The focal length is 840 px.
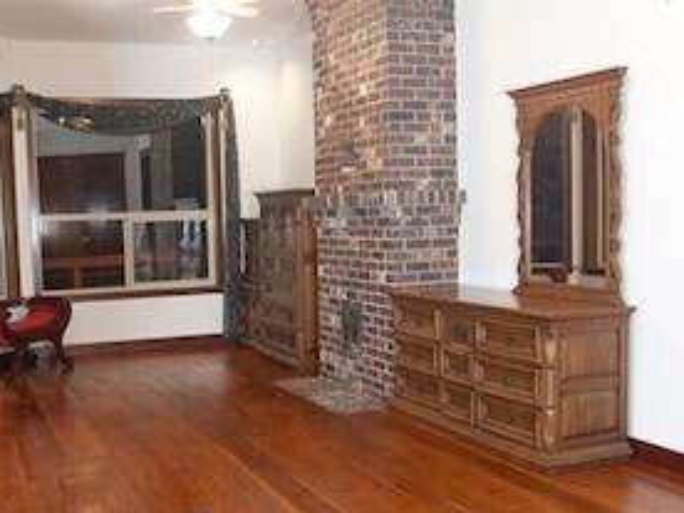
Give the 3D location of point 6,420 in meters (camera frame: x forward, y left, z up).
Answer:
(5.05, 2.12, -1.03)

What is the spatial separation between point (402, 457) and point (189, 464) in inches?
42.9

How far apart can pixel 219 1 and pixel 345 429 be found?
2.74 m

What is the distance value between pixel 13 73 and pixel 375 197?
150 inches

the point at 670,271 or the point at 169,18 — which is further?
the point at 169,18

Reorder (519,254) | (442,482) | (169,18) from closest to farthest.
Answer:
(442,482), (519,254), (169,18)

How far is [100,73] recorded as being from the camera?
766cm

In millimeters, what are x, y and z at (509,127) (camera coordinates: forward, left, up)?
(5148, -971, 754)

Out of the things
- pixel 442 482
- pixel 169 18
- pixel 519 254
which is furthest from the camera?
pixel 169 18

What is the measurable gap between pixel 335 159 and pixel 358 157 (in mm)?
322

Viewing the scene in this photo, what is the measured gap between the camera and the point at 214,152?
805cm

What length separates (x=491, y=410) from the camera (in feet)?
14.6

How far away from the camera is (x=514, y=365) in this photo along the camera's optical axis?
4290 millimetres

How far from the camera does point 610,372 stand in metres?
4.26

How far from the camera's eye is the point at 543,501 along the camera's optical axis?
3.67 metres

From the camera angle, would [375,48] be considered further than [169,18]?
No

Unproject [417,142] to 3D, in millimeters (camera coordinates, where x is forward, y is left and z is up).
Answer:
(5429, -459, 713)

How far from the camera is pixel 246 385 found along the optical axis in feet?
19.9

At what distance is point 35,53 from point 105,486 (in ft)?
16.0

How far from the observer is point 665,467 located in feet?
13.5

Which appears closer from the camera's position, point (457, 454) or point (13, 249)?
point (457, 454)

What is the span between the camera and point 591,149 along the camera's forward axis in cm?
453

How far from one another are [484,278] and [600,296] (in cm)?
106
